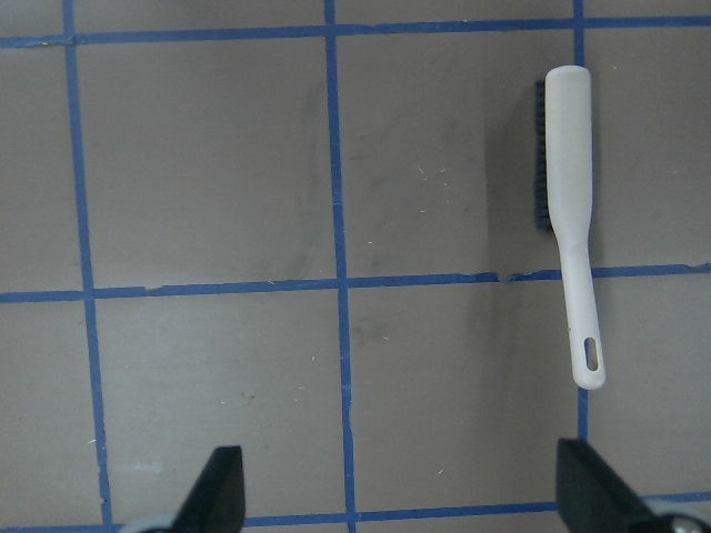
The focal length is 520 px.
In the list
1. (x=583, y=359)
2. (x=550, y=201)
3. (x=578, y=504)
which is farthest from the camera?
(x=550, y=201)

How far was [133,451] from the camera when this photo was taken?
50.9cm

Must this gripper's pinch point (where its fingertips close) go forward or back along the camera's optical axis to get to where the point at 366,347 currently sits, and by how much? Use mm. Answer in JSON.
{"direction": "forward", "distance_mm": 346}

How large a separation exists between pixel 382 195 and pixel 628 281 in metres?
0.257

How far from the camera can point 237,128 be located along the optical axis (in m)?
0.486

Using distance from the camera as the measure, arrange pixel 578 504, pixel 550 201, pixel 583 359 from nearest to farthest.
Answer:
pixel 578 504 < pixel 583 359 < pixel 550 201

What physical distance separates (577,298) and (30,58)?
538 millimetres

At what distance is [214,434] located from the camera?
50.9 centimetres

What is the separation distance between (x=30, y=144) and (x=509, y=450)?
1.803 feet

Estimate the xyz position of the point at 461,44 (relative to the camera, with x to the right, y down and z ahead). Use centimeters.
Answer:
(9.8, -21.0, 48.4)

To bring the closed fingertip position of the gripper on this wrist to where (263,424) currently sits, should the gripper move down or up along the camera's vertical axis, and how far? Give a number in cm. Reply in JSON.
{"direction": "down", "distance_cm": 9.7}

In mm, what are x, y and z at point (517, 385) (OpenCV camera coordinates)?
(159, 117, 513)

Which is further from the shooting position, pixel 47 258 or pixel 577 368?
pixel 47 258

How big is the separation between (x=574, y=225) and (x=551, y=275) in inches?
2.83

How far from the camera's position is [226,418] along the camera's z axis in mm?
508

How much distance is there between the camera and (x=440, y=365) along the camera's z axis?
510 mm

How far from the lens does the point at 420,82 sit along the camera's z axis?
486mm

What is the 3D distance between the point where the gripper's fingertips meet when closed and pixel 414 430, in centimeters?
37.1

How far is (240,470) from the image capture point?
14.3 centimetres

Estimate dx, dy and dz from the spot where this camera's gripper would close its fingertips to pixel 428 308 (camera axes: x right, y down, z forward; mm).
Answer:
(57, -19, 344)

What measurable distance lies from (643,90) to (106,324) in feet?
1.849

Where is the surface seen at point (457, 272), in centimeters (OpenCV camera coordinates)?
(9.7, 0.4, 50.3)

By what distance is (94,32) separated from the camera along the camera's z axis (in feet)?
1.560

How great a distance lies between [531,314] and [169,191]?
37.0 centimetres

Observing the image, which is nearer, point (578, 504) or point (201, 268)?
point (578, 504)

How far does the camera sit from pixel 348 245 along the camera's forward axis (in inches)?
19.60

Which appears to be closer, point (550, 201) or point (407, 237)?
point (550, 201)
